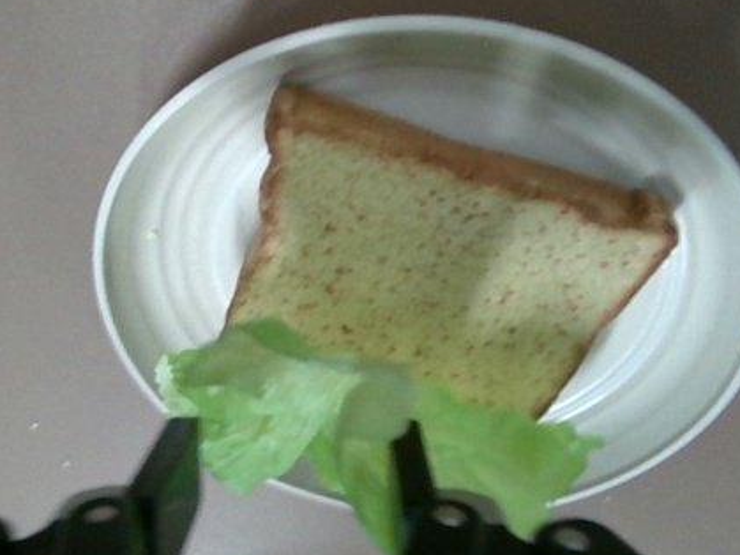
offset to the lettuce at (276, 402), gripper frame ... 0.3 centimetres left, 2.0 centimetres up, 1.4 centimetres back.
